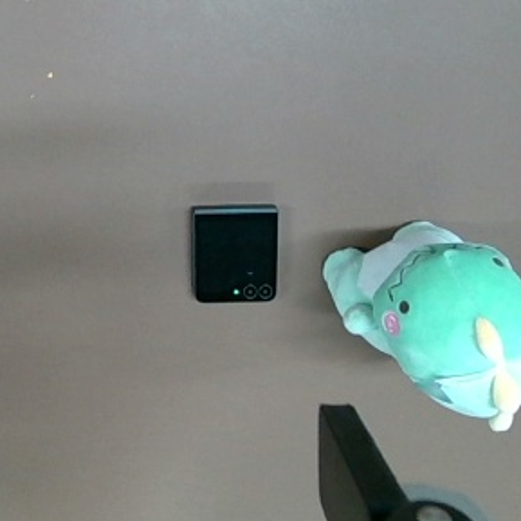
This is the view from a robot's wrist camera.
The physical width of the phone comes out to seven centimetres.
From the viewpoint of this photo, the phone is fifty-nine centimetres away.
